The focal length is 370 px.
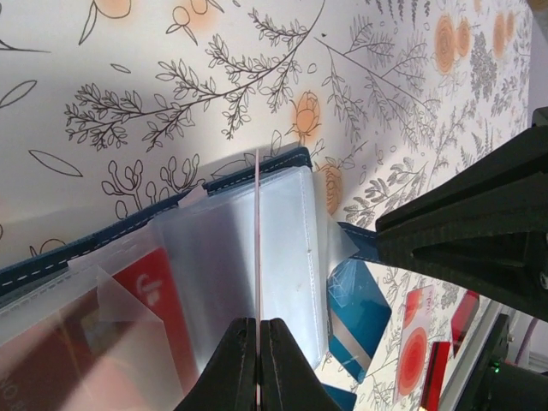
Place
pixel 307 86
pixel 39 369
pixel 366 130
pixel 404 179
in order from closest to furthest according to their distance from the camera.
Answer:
pixel 39 369, pixel 307 86, pixel 366 130, pixel 404 179

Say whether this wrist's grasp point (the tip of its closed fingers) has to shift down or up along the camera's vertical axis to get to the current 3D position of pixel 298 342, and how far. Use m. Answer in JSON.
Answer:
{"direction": "down", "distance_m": 0.025}

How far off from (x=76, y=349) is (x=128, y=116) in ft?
0.211

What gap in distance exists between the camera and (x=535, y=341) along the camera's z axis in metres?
0.706

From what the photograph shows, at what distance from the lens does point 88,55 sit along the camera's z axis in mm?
96

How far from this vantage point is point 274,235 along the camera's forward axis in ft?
0.470

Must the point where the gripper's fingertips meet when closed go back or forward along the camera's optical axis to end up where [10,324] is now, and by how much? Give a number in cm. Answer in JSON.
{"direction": "back", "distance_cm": 1.9}

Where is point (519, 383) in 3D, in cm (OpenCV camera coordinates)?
(27.2, 19.7, 42.5)

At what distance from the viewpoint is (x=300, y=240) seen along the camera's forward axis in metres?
0.154

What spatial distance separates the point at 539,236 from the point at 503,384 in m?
0.377

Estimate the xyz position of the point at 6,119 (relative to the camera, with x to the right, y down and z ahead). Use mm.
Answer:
(-63, -20, 83)

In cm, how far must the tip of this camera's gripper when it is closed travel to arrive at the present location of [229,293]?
3.9

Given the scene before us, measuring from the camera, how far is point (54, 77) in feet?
0.295

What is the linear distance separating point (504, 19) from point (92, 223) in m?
0.444

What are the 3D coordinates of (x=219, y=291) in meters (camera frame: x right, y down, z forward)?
(-0.019, 0.030, 0.129)

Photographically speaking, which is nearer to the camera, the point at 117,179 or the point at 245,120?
the point at 117,179

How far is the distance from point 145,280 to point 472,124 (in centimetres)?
33.5

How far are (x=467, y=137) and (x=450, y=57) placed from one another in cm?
8.2

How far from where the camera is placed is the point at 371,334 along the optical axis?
0.783 ft

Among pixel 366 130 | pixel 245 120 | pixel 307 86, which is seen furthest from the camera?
pixel 366 130

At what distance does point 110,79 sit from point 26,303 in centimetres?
6.2

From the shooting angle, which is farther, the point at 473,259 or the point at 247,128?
the point at 473,259

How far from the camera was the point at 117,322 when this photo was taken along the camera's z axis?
0.098m

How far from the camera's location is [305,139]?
168 millimetres

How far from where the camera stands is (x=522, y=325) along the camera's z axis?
22.59 inches

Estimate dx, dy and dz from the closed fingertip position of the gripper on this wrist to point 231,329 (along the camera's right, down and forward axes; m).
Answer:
(-0.006, -0.007, -0.013)

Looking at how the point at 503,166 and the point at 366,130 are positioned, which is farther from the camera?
the point at 366,130
